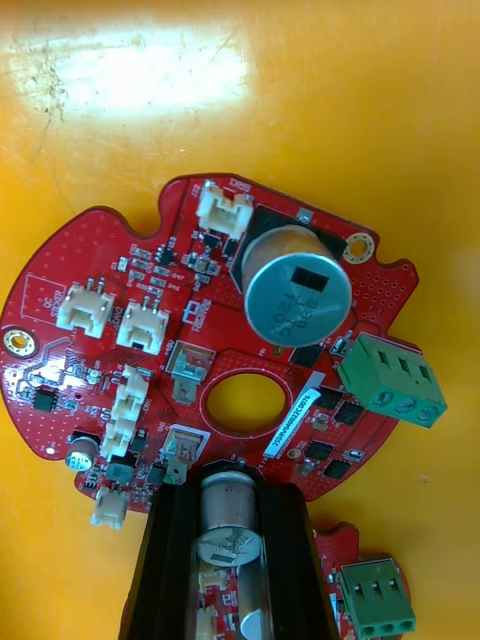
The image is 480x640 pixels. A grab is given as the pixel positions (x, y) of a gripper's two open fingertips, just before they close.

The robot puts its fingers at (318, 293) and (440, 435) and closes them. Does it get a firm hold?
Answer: No

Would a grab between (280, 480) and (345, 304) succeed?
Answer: No

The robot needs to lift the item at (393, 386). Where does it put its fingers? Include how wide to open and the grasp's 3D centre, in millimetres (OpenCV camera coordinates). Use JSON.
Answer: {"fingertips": [[353, 427], [426, 306]], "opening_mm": 32, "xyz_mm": [33, 13, 82]}

